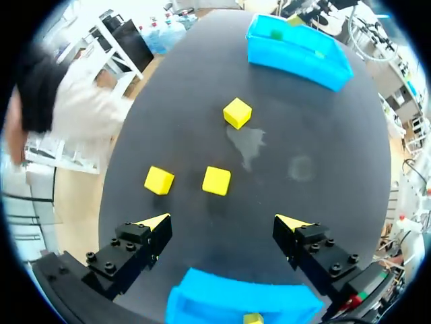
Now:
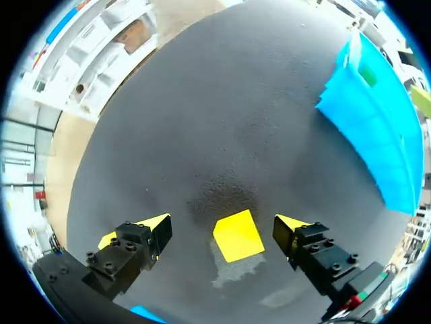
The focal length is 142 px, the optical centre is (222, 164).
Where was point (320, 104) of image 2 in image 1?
[249, 59]
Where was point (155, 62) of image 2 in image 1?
[157, 74]
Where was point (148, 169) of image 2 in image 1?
[176, 114]
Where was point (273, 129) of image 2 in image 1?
[231, 76]
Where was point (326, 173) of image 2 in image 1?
[268, 82]
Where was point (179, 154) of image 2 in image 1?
[192, 100]
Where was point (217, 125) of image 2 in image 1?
[205, 84]
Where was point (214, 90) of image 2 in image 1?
[197, 73]
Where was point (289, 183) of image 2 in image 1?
[250, 91]
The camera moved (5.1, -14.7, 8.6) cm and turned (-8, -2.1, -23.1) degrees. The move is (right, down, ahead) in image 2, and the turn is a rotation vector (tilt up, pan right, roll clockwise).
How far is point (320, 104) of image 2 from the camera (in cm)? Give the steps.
In image 1: (249, 59)
Lens distortion: too large to triangulate
Depth by eye ≈ 11.0 cm
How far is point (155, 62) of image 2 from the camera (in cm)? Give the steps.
In image 1: (157, 74)
Lens distortion: too large to triangulate
Depth by eye ≈ 14.1 cm
